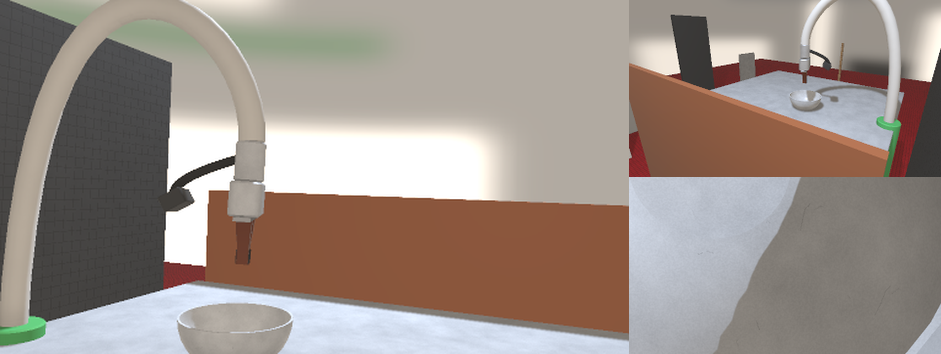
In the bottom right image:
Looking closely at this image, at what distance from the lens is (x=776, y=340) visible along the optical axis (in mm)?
229

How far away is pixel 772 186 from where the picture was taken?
0.225 meters

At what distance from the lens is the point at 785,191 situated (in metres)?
0.227

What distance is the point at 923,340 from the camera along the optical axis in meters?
0.189

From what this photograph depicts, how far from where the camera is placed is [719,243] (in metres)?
0.237

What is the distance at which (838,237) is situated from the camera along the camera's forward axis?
0.736 feet

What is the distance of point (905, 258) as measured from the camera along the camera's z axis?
7.94 inches
